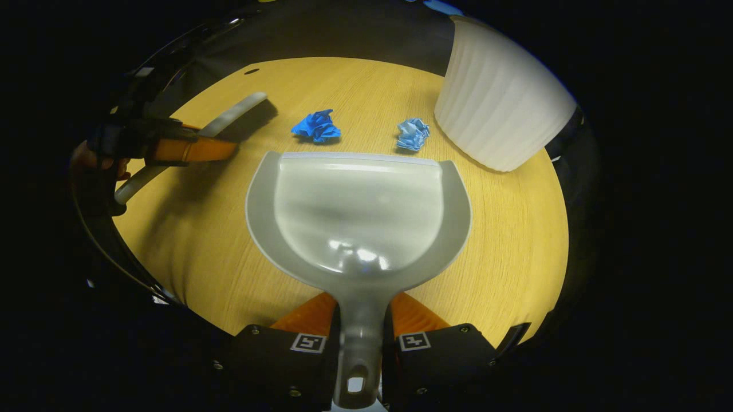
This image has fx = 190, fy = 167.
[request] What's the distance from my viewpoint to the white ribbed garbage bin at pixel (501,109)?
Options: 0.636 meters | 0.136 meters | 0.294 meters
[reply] 0.136 meters
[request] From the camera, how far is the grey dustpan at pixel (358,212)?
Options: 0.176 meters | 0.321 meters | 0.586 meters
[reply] 0.176 meters
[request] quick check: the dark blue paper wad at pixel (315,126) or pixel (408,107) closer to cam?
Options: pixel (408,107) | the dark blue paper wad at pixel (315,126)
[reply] the dark blue paper wad at pixel (315,126)
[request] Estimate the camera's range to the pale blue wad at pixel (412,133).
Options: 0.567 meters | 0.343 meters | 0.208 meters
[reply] 0.208 meters
